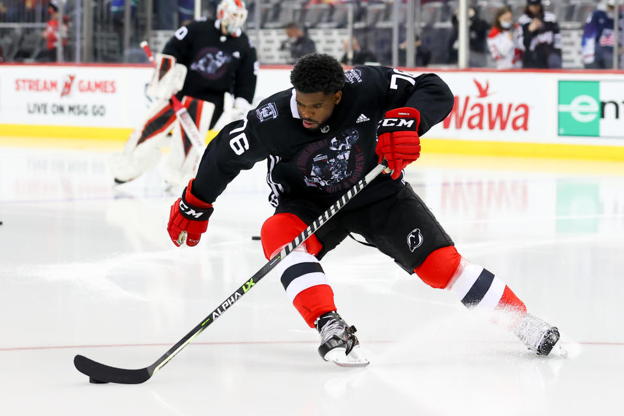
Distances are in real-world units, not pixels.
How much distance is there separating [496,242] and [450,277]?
14.1 ft

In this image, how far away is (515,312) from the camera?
6.02 metres

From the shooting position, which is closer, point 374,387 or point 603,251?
point 374,387

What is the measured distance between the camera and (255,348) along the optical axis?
20.4 ft

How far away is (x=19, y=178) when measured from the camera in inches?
630

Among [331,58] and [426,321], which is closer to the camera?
[331,58]

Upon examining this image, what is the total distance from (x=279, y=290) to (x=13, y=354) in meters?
2.19

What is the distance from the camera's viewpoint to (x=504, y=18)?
2000 centimetres

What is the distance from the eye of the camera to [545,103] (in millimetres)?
19328

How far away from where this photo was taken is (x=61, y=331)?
21.9 feet

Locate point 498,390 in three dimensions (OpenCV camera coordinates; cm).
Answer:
(49, 48, 533)

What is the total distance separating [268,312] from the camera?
7.25m

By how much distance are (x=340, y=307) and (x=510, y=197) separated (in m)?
6.55

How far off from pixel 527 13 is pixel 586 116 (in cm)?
151

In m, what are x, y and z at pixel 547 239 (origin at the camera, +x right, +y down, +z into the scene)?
(1.21, 0.16, 10.52)

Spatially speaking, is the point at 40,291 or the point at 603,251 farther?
the point at 603,251

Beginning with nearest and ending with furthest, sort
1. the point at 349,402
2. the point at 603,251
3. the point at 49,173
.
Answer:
1. the point at 349,402
2. the point at 603,251
3. the point at 49,173

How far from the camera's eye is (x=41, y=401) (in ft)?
16.8

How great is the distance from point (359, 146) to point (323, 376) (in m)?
0.72

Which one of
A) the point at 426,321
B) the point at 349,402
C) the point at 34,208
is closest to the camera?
the point at 349,402

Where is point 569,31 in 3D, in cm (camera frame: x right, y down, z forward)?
(245, -168, 1945)

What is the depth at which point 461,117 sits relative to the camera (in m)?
20.2

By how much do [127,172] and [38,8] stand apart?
33.8 ft
